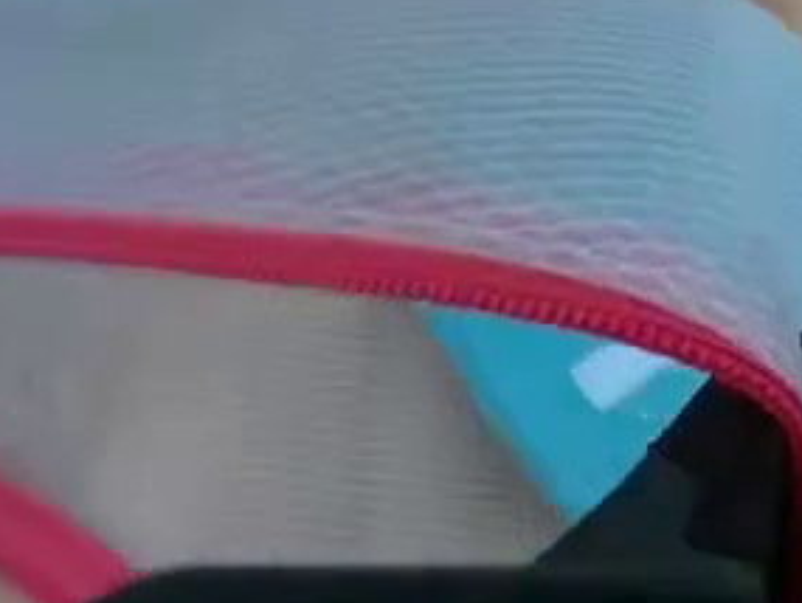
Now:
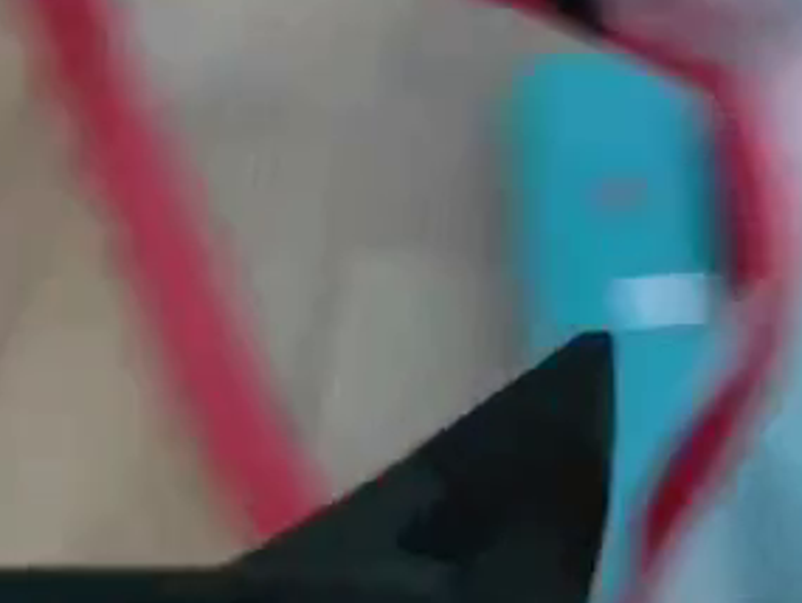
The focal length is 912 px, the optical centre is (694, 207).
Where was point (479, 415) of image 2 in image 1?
on the gripper
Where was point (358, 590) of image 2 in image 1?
on the gripper
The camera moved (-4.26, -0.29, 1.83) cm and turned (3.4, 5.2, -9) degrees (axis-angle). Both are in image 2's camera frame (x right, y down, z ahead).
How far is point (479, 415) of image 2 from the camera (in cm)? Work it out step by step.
In image 1: it moves with the camera, so can't triangulate
Depth ≈ 8.1 cm
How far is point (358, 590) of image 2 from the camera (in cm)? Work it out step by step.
In image 1: it moves with the camera, so can't triangulate
Depth ≈ 4.1 cm
